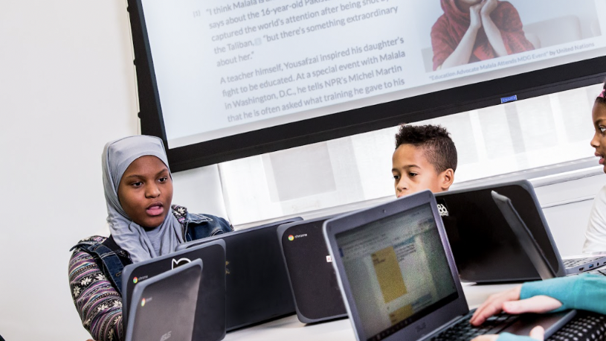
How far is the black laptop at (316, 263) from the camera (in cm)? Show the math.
Opposite edges: (305, 220), (325, 321)
True span ≈ 23.3 cm
Span in the image = √((325 - 305)² + (321 - 220)²) = 103 px
Focal length ≈ 740 px
Distance = focal length · true span / span in the image = 740 · 23.3 / 103 = 167.4 cm
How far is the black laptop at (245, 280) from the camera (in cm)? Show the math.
Opposite edges: (182, 248), (302, 219)
True span ≈ 30.3 cm
Span in the image = √((302 - 182)² + (248 - 219)²) = 123 px
Distance = focal length · true span / span in the image = 740 · 30.3 / 123 = 182.3 cm
